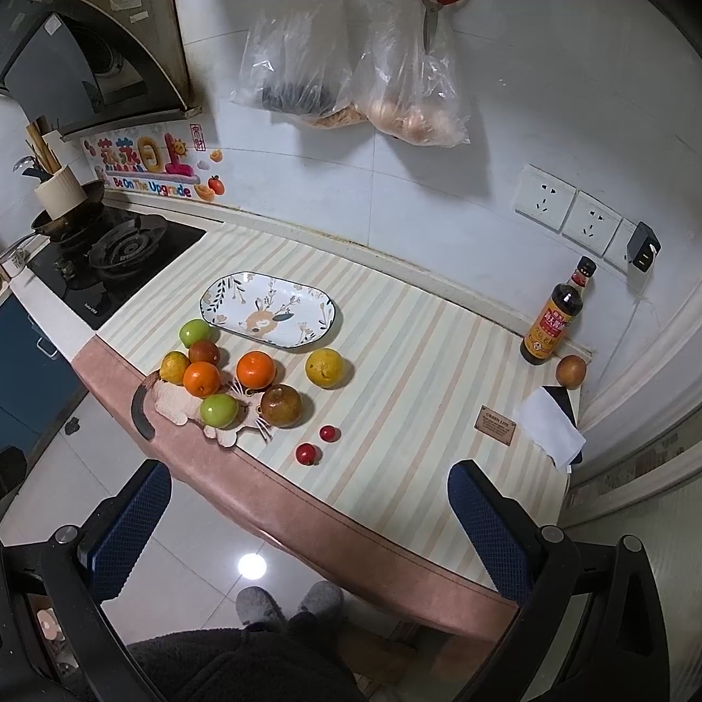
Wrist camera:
Which way must the empty oval patterned plate at x=215, y=294 move to reach the sauce bottle, left or right?
(a) left
(b) right
-> b
Moving the lone brown fruit at x=571, y=370 toward the empty oval patterned plate at x=215, y=294: is that a move to the left or to the right in this view?
(a) left
(b) right
-> a
In this photo, with respect to the empty oval patterned plate at x=215, y=294, does the folded paper at x=549, y=426 appear left or right?
(a) right
(b) left
-> a
Pick right or left: which side of the sauce bottle is the brown pomegranate on in the image?
(a) left
(b) right
-> a
